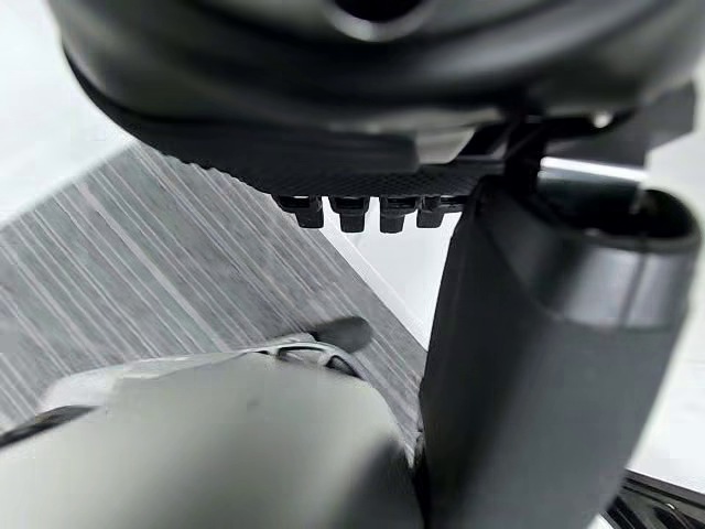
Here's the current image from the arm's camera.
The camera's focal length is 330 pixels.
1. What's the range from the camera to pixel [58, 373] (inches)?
20.9 in.
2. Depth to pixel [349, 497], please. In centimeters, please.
6.6 cm.
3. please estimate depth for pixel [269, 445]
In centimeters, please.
7.6 cm.
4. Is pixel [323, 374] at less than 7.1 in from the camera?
Yes.
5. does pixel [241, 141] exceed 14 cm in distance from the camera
No.
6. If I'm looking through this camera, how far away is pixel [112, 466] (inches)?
2.5 in.
